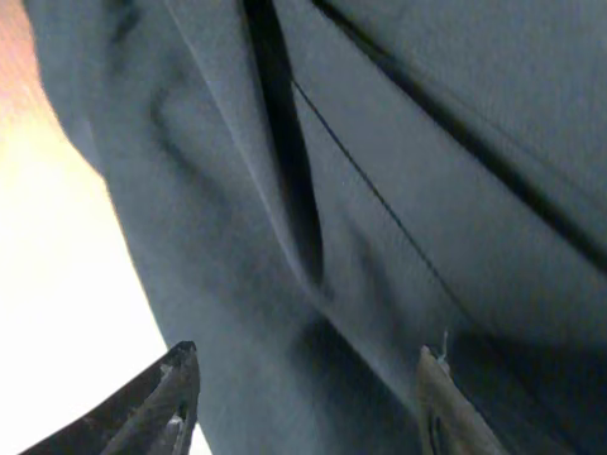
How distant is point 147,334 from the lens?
0.168 metres

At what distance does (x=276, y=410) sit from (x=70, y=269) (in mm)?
121

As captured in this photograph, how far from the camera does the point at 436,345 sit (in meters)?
0.114

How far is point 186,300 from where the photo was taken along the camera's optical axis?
135mm

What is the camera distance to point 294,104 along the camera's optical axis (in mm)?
136

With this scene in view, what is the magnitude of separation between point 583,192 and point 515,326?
4.4 cm

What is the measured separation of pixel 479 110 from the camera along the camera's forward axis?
12.8cm

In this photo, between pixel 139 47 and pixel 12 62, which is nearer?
pixel 139 47

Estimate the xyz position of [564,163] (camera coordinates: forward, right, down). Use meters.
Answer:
(0.118, 0.076, -0.019)

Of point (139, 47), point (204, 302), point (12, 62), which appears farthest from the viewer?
point (12, 62)

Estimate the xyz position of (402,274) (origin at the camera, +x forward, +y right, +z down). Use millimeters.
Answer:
(118, 29, 14)

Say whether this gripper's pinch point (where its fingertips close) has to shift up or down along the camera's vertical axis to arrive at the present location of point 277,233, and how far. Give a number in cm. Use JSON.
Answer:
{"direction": "up", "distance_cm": 3.3}

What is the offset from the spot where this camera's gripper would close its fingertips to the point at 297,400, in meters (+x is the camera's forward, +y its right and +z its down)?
(0.028, -0.003, 0.017)

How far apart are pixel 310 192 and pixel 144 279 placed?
64 mm

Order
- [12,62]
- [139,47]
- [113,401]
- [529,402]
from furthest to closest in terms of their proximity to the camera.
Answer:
[12,62], [139,47], [529,402], [113,401]

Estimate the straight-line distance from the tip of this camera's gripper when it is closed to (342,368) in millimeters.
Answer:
30

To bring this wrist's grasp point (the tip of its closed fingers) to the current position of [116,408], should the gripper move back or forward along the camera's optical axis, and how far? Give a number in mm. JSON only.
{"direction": "back", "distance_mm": 31}

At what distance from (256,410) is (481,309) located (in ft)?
0.241

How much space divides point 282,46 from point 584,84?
0.094 meters

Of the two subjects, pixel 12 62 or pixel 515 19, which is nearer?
pixel 515 19

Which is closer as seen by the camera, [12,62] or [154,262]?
[154,262]

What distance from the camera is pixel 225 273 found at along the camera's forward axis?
13.3 centimetres

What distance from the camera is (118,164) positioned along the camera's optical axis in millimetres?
147

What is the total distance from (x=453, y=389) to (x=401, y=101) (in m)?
0.086

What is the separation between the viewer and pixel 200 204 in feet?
0.451

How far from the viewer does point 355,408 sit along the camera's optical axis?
119mm

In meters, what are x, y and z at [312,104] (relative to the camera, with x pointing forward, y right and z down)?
(0.136, 0.003, -0.041)
